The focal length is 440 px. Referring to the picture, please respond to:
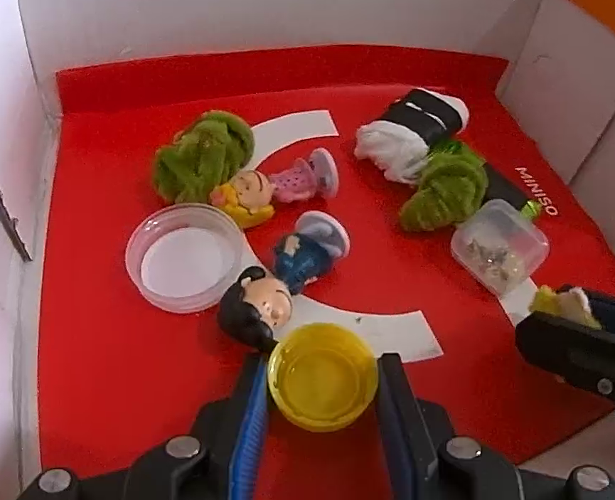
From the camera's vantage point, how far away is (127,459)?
4.23 inches

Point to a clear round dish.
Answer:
[185,255]

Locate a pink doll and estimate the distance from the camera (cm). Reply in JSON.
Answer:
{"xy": [278, 185], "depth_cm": 16.3}

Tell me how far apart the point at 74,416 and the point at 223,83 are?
0.164 metres

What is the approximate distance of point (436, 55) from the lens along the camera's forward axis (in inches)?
8.74

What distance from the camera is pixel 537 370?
5.43 inches

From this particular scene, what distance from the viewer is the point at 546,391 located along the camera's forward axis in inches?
5.22

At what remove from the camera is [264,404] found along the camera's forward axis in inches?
4.12

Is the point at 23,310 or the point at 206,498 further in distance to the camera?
the point at 23,310

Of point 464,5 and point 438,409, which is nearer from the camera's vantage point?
point 438,409

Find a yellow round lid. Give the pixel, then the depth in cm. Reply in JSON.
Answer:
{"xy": [322, 378], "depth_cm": 11.6}

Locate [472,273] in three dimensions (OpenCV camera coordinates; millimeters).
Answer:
(64, 9, 160)

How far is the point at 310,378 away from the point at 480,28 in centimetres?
21.2

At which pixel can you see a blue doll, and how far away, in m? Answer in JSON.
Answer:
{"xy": [278, 286], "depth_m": 0.128}

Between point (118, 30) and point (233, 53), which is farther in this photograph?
point (233, 53)

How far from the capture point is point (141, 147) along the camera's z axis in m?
0.184

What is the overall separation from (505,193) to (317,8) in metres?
0.124

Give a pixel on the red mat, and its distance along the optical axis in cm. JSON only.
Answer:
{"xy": [121, 373], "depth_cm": 12.4}

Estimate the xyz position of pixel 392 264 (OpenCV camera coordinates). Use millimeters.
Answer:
(32, 5, 163)

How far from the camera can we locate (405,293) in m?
0.155

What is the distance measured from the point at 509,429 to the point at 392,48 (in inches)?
7.57

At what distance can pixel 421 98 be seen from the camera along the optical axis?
0.202 meters
